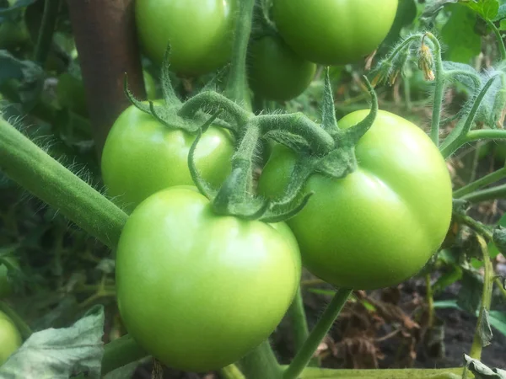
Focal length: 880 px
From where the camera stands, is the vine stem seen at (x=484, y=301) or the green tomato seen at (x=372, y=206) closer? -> the green tomato
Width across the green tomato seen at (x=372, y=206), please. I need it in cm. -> 6.5 centimetres
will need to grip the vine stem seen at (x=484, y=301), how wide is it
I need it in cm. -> 0.4 centimetres
